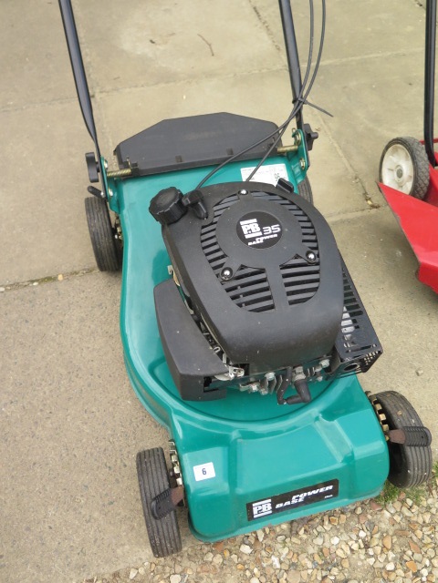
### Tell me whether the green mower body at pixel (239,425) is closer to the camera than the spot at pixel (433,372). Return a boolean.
true

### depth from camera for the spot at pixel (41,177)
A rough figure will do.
184 centimetres

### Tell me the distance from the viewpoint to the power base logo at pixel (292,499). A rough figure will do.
125 centimetres

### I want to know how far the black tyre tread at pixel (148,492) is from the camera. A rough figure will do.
125 centimetres

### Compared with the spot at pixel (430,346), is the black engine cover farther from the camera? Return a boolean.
false

